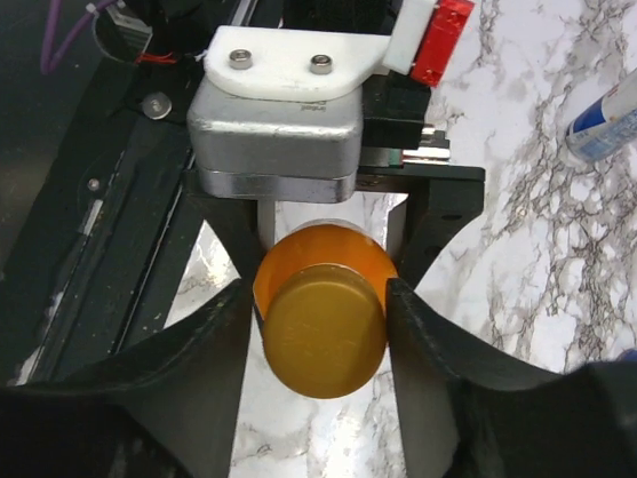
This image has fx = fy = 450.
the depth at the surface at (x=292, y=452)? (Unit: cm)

40.4 cm

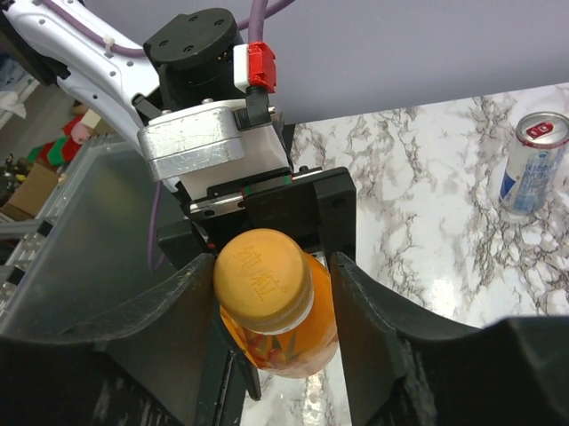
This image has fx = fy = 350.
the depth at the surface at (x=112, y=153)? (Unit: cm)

90.0 cm

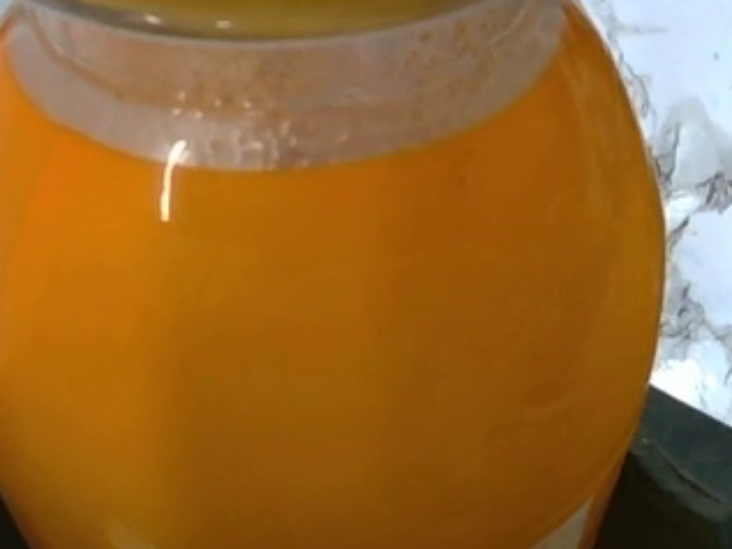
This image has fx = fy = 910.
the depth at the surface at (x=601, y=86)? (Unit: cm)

7.0 cm

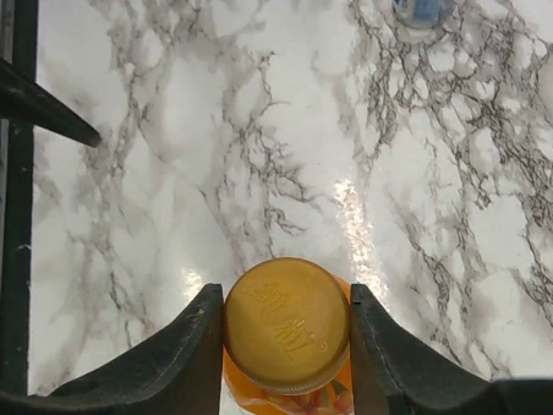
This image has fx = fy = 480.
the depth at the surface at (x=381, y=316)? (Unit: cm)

11.1 cm

